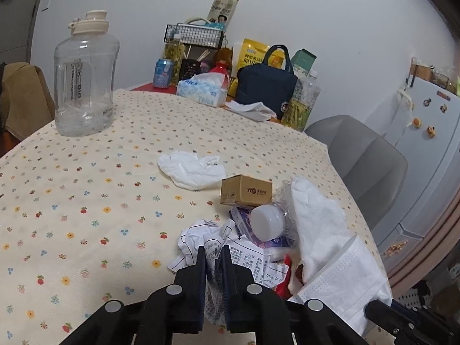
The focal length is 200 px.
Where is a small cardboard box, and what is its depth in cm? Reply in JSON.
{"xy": [245, 190], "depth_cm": 18.1}
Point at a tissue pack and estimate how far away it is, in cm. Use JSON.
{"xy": [202, 91], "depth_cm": 51.0}
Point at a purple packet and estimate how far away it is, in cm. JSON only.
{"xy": [244, 221], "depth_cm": 19.6}
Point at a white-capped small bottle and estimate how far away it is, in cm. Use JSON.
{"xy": [266, 221], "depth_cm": 16.2}
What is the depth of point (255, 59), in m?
0.660
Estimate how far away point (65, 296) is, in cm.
10.9
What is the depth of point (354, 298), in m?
0.119
